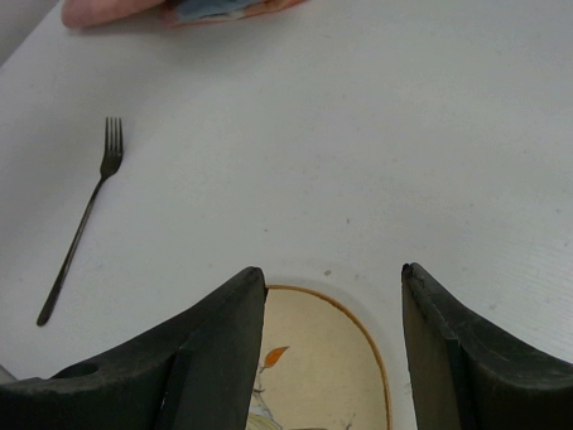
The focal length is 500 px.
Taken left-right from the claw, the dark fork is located 0.234 metres left.
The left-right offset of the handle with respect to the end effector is 0.269 metres left.
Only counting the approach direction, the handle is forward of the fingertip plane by 0.138 metres.
